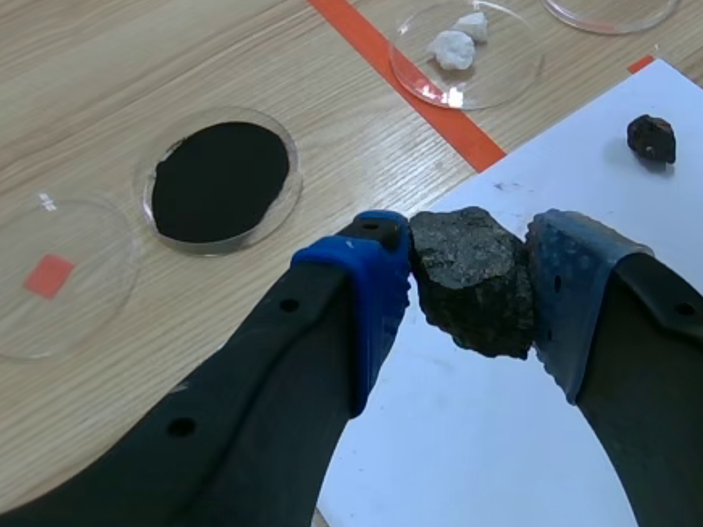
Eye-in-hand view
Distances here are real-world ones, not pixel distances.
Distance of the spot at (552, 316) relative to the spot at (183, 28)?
approx. 0.361m
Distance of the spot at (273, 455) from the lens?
approx. 0.091m
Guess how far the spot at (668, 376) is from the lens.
approx. 0.096m
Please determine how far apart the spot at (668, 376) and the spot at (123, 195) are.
approx. 0.318m
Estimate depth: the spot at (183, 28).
approx. 0.418m
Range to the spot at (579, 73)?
approx. 0.359m
